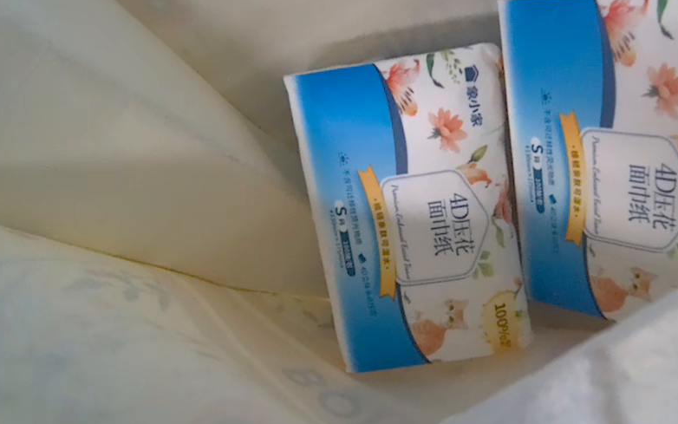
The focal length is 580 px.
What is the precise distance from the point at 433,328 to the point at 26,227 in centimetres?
16.0

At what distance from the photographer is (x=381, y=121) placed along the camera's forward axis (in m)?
0.222

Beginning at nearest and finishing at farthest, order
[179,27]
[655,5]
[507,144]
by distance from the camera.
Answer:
[655,5], [507,144], [179,27]

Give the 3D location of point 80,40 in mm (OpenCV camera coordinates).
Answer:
(-81, -51, 204)

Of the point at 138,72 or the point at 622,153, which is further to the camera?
the point at 138,72

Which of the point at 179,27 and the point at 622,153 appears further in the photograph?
the point at 179,27

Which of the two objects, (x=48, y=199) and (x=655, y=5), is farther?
(x=48, y=199)

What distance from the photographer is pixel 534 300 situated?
0.241 metres

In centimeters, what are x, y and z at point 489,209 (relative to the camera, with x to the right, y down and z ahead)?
(6.0, -0.1, 22.4)

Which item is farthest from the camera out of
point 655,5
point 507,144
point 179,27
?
point 179,27

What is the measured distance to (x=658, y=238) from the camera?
0.195 metres

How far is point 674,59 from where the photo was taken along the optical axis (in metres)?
0.178

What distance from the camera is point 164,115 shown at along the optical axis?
23.1cm

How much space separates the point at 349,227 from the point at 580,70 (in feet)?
0.336

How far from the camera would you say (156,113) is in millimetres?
228

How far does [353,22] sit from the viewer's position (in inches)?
10.06

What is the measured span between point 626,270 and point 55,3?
21.1 cm

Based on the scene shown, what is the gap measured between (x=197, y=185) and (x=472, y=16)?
13.3 centimetres

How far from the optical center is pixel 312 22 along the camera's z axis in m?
0.256

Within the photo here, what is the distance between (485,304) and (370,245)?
0.053 meters

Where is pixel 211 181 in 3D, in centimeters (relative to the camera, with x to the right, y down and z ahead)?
(-5.2, -1.1, 25.6)

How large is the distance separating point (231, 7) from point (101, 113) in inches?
2.67

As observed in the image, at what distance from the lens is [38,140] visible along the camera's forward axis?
8.38 inches
